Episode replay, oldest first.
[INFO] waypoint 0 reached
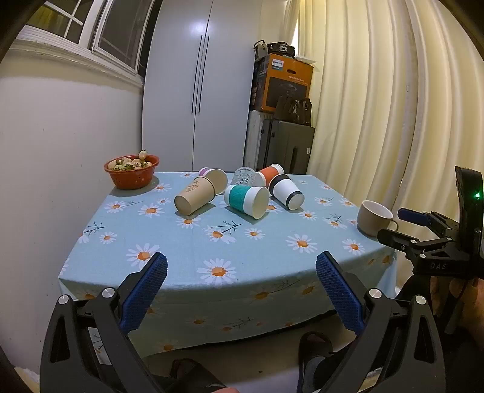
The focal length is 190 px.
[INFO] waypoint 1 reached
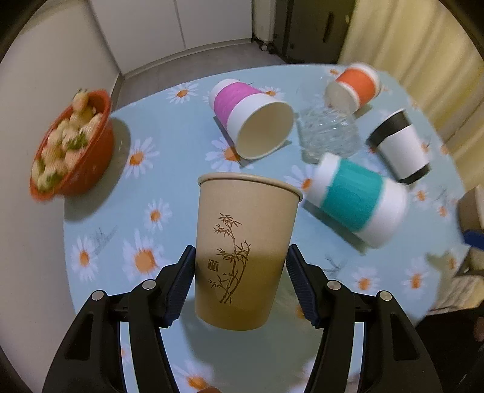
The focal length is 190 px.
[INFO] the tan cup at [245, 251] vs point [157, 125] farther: point [157, 125]
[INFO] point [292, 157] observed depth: 22 cm
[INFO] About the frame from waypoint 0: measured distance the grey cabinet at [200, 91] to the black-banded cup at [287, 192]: 147 cm
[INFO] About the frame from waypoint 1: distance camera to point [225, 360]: 14 cm
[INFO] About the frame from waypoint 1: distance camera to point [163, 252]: 18 cm
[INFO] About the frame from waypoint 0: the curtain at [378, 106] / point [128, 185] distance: 130 cm
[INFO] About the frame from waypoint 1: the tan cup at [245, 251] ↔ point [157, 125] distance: 24 cm
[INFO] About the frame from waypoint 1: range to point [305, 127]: 18 cm
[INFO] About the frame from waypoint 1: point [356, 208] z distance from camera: 14 cm
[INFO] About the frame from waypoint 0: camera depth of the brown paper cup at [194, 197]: 40 cm
